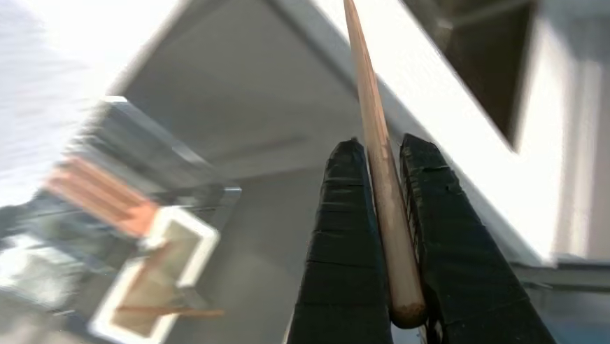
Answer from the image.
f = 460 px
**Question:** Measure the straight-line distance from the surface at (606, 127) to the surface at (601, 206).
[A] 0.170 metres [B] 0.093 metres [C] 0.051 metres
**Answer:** A

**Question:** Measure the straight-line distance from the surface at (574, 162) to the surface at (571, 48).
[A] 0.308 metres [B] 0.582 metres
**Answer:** A

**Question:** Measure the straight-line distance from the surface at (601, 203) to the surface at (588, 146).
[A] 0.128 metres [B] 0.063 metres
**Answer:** A

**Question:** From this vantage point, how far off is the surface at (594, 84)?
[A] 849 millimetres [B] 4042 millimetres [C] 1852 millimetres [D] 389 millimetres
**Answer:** A

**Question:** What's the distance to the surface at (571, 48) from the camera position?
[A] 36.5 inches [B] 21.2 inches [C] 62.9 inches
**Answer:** A

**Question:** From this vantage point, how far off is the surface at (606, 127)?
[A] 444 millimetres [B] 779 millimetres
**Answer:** B

